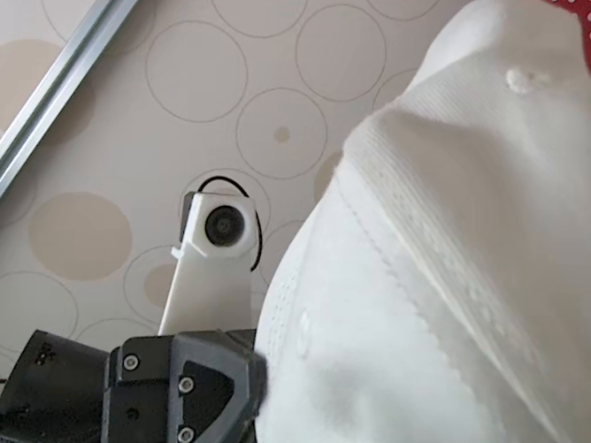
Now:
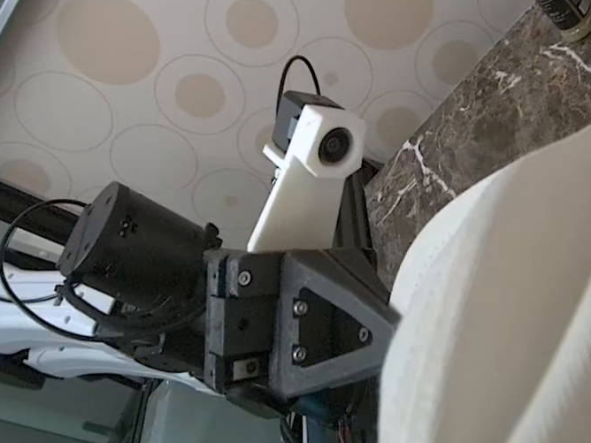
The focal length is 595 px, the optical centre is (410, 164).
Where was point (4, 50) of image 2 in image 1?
out of view
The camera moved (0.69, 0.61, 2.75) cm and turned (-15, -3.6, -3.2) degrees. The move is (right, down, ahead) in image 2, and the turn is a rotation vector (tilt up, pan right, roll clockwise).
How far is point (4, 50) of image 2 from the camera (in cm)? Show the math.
Match in image 1: out of view, so can't triangulate
Depth ≈ 64.7 cm
